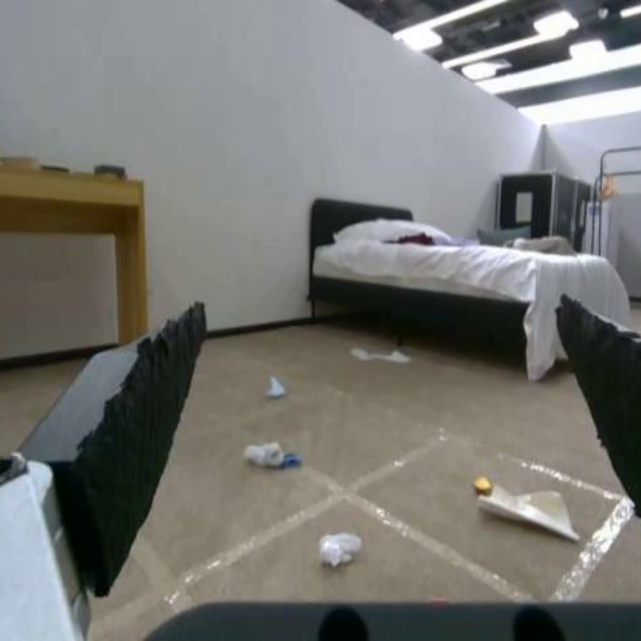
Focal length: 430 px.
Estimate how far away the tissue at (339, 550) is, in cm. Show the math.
Actual size ≈ 10.1 cm
Endpoints: (319, 550), (360, 550)
Apparent size = 360 - 319 = 41 px
Depth = focal length × actual size / apparent size = 430 × 10.1 / 41 = 105.9 cm
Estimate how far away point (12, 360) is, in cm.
233.7
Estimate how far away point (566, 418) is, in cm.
193.6
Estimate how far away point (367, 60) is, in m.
4.087
